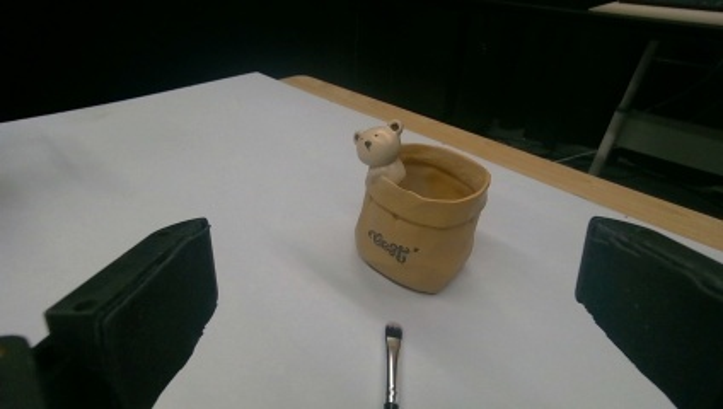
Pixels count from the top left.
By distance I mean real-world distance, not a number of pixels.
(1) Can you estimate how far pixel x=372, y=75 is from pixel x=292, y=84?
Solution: ~97.4 centimetres
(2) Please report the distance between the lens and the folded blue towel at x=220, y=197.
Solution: no folded blue towel visible
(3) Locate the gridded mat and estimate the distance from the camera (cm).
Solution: no gridded mat visible
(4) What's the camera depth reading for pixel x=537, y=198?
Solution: ~36.3 centimetres
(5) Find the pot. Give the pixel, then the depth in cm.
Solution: x=420, y=220, 21.9 centimetres
